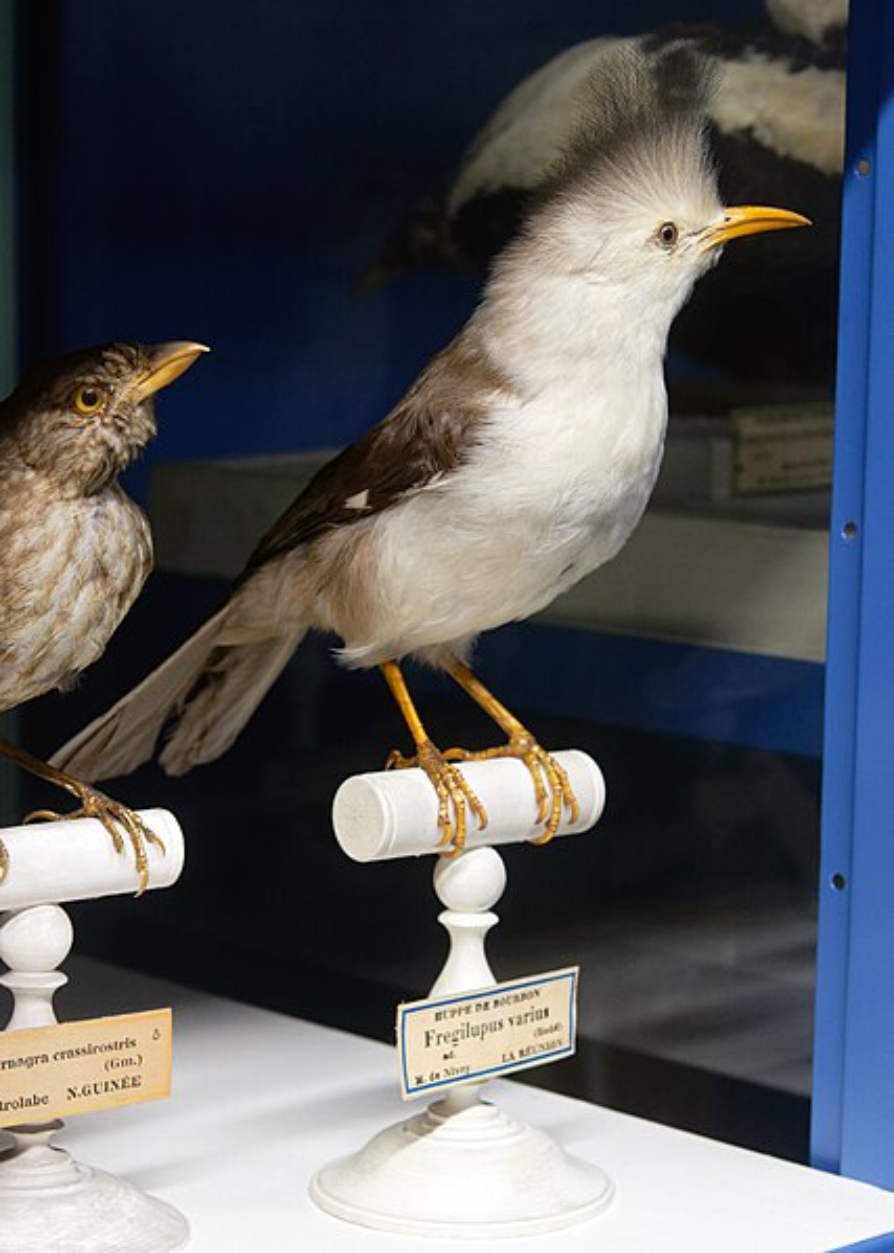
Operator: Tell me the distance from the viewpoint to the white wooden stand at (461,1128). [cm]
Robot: around 115.3 cm
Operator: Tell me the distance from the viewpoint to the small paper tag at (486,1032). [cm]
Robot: around 114.0 cm
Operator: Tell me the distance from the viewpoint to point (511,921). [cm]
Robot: around 145.7 cm
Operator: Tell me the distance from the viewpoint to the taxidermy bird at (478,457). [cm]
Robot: around 113.1 cm
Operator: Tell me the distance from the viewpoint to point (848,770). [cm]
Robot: around 117.9 cm
